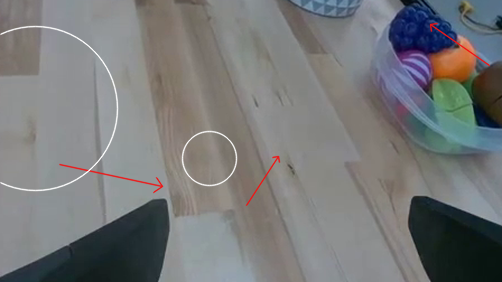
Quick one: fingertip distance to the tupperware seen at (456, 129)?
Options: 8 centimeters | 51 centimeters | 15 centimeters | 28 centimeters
28 centimeters
